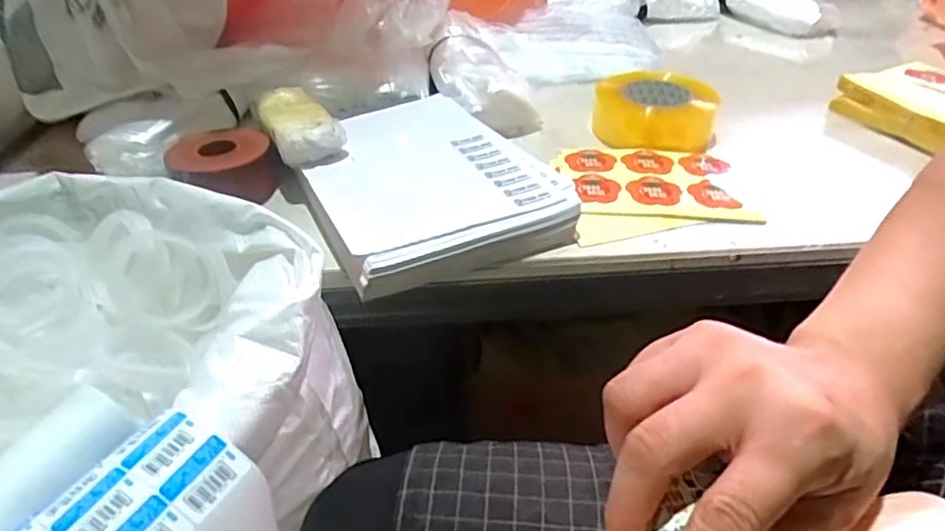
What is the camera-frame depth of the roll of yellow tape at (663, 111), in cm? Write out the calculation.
Edge pixels: (592, 106), (717, 113)
True span across the line of sight: about 14.4 cm
Apparent span = sqrt((717 - 592)^2 + (113 - 106)^2) = 125 px
Focal length: about 630 px
Depth = focal length * true span / apparent span = 630 * 14.4 / 125 = 72.6 cm
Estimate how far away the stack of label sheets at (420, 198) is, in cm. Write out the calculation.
Edge pixels: (331, 252), (574, 183)
True span across the line of sight: about 25.3 cm
Apparent span = sqrt((574 - 331)^2 + (252 - 183)^2) = 253 px
Depth = focal length * true span / apparent span = 630 * 25.3 / 253 = 63.0 cm
